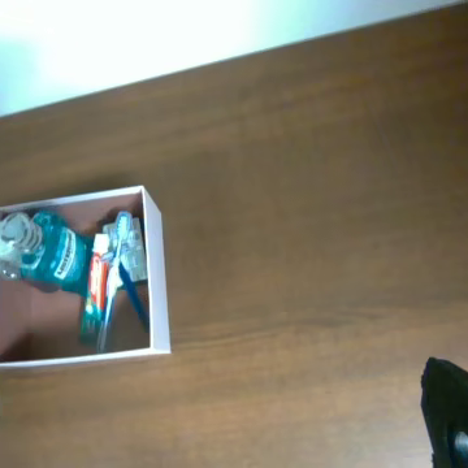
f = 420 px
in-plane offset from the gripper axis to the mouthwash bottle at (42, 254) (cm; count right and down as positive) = (-16.6, 13.6)
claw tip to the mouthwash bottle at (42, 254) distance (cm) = 39.0
